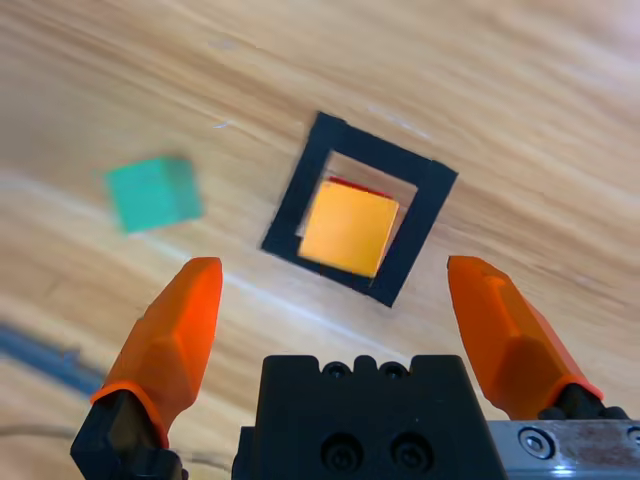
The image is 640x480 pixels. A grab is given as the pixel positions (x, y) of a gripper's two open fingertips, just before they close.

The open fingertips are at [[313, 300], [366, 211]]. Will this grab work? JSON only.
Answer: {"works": false, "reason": "finger_hits_object"}

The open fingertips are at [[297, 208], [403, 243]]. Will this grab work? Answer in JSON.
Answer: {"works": true}

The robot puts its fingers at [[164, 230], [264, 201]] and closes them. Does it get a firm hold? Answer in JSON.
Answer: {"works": false, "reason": "finger_hits_object"}

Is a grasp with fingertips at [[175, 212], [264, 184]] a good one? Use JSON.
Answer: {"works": false, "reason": "finger_hits_object"}

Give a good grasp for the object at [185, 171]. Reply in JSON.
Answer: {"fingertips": [[156, 138], [173, 254]]}

